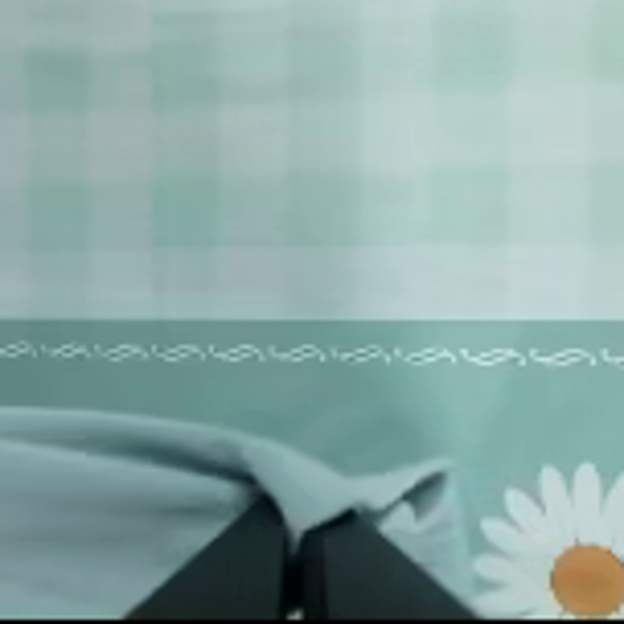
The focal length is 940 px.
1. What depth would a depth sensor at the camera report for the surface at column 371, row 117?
roughly 49.9 centimetres
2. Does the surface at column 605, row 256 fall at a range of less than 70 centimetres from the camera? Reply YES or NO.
YES
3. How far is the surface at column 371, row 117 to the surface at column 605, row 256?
roughly 14.0 centimetres
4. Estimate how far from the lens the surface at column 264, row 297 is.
roughly 51.4 centimetres
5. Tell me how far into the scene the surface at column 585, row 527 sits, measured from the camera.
roughly 47.4 centimetres
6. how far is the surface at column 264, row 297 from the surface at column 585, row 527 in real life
roughly 20.4 centimetres
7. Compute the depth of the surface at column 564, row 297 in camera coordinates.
roughly 47.5 centimetres
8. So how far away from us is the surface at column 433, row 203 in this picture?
roughly 49.2 centimetres
